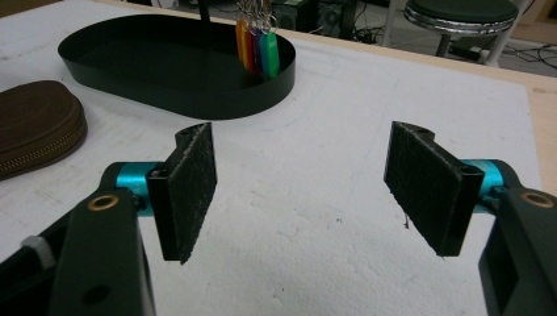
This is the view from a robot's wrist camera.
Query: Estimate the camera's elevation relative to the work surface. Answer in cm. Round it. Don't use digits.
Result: Sixteen centimetres
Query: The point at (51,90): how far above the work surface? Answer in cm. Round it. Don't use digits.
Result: Three centimetres
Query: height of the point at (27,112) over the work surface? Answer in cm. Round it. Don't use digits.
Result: Three centimetres
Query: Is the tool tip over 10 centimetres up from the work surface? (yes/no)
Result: No
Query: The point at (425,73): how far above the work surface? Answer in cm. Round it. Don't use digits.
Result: Zero centimetres
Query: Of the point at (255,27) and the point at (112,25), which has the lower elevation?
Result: The point at (112,25)
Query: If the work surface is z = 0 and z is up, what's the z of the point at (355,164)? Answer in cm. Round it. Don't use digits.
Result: Zero centimetres
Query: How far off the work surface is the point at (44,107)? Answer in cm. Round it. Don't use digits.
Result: Three centimetres
